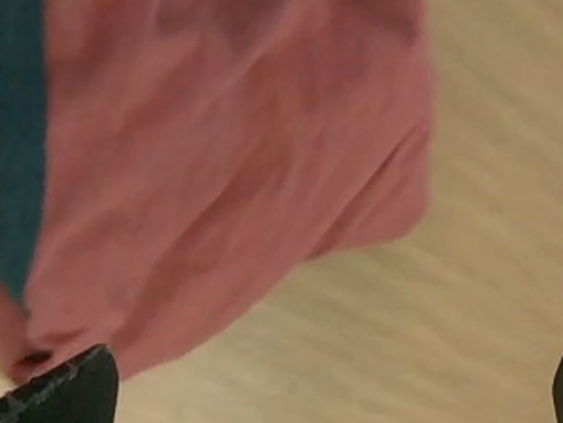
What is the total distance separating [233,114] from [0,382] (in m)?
0.168

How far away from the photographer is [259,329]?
0.398m

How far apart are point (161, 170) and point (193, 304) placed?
0.227 ft

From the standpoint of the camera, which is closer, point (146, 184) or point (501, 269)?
point (146, 184)

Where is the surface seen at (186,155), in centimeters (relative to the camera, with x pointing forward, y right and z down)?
(28.2, -3.4, -2.0)

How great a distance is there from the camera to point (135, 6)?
9.79 inches

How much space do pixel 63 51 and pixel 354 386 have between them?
0.263 metres

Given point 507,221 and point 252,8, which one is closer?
point 252,8

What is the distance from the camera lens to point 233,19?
29.0 cm

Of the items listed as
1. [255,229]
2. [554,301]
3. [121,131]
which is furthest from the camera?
[554,301]

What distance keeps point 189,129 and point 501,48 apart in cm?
25.4

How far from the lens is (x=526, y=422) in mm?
485

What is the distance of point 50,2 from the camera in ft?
0.769

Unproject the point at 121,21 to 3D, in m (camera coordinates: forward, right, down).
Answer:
(0.247, -0.050, -0.060)

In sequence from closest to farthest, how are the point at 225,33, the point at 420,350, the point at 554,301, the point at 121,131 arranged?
the point at 121,131
the point at 225,33
the point at 420,350
the point at 554,301

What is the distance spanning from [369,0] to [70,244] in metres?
0.175

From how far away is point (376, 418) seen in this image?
1.424 feet

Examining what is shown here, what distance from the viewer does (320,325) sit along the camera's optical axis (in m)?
0.414

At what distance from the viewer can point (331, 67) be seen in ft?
1.056

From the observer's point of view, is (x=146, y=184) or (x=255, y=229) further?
(x=255, y=229)

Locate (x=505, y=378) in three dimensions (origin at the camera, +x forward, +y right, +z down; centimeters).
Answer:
(47.4, 14.9, 11.1)

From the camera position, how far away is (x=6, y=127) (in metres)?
0.234

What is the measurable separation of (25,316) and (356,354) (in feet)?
0.704
